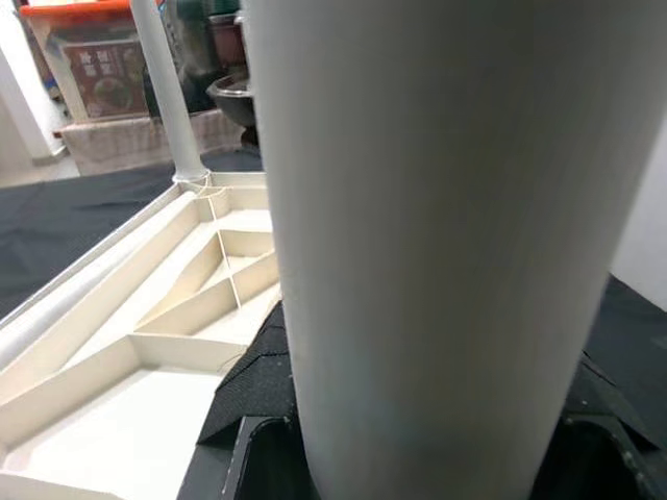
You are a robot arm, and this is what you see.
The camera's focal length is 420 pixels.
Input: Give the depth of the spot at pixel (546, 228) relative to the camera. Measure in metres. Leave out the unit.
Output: 0.045
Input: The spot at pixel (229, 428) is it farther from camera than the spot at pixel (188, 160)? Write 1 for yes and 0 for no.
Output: 0
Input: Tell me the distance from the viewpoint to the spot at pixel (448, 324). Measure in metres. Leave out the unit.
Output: 0.050
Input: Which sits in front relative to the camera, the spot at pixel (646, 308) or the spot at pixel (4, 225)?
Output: spot at pixel (646, 308)
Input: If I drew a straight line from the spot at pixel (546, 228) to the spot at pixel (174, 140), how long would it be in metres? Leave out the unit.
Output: 0.544
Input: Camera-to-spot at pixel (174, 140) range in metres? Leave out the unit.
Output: 0.524
